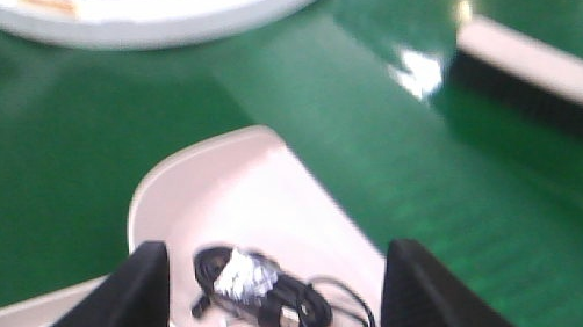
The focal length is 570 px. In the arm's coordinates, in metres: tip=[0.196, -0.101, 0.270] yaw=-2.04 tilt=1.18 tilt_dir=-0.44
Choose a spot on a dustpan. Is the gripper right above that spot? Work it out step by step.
Dustpan: at (239, 196)
Where the gripper would land: below the image
Error right in the image ≈ -0.045 m
Error up in the image ≈ 0.233 m
Image right, in the arm's axes = (cos(yaw), sin(yaw)) = (cos(-2.04), sin(-2.04)) = (-0.452, -0.892)
Image up, in the arm's axes = (-sin(yaw), cos(yaw)) = (0.892, -0.452)
Move = error right × image right + error up × image up = -0.045 × (-0.452, -0.892) + 0.233 × (0.892, -0.452) = (0.228, -0.065) m
Target = tip + move = (0.196, -0.101) + (0.228, -0.065) = (0.424, -0.166) m
Distance to move = √(0.228² + (-0.065)²) = 0.237 m
Lined up (within 0.02 m)? 0.237 ≥ 0.02, so no
